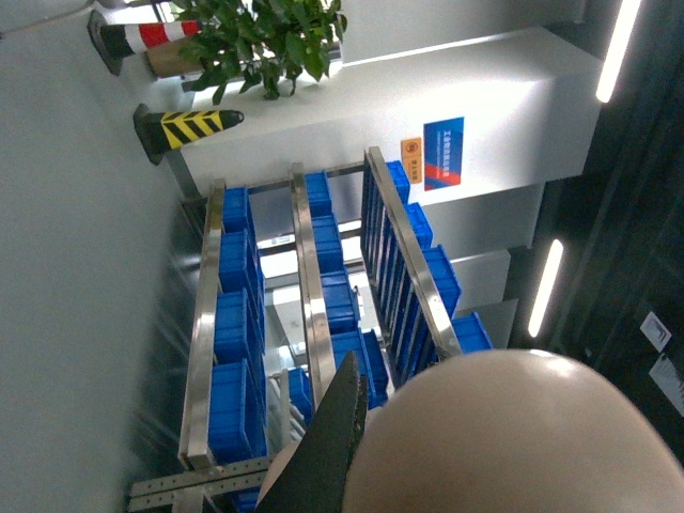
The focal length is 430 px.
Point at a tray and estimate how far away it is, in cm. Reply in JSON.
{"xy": [502, 438], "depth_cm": 6.8}
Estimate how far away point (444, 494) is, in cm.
6.5
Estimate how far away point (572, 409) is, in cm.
7.0
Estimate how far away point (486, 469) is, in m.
0.065
